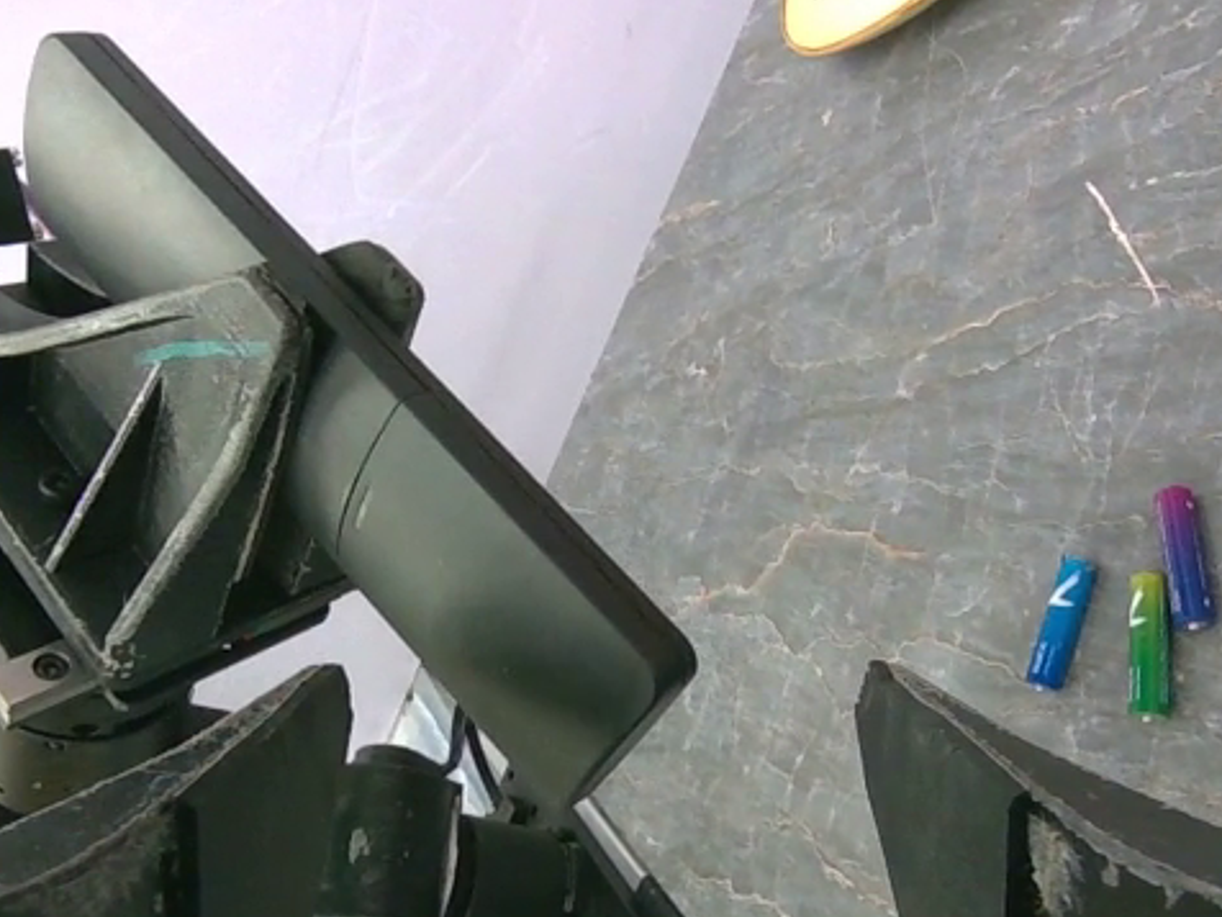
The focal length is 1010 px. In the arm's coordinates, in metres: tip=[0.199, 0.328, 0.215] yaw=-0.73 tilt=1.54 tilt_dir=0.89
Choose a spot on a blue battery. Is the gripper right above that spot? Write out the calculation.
Blue battery: pixel (1076, 576)
Spot straight below the gripper: (599, 689)
Offset right in the image ≈ -0.017 m (measured in the arm's xy plane; from this camera angle, the point appears right of the landing spot)
Offset up in the image ≈ 0.107 m
Image right, in the arm's axes = (cos(yaw), sin(yaw)) = (cos(-0.73), sin(-0.73)) = (0.745, -0.667)
Image up, in the arm's axes = (-sin(yaw), cos(yaw)) = (0.667, 0.745)
Move = offset right * image right + offset up * image up = -0.017 * (0.745, -0.667) + 0.107 * (0.667, 0.745) = (0.059, 0.091) m
New position = tip + move = (0.199, 0.328) + (0.059, 0.091) = (0.258, 0.419) m
Distance to move = sqrt(0.059^2 + 0.091^2) = 0.108 m
Lined up (within 0.02 m)? 0.108 >= 0.02, so no
